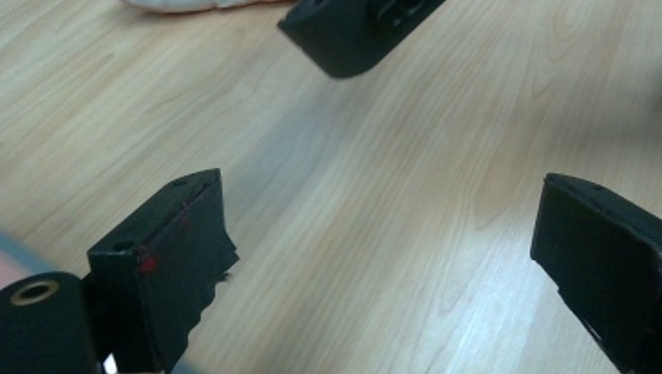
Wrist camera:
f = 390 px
What's the front-to-back distance from pixel 170,360 to pixel 416,371, relative to the camera (cm)? Answer in JSON. -> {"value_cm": 12.8}
What's the front-to-back distance from pixel 523,349 to pixel 478,65, relative to the camera (cm)? Answer in JSON. -> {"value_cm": 9.8}
What's the front-to-back distance from pixel 360,331 to pixel 525,161, relative to the camera (cm)? Answer in JSON. -> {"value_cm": 5.8}
Estimate depth: pixel 37,183. (in cm) Answer in JSON. -> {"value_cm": 23.7}
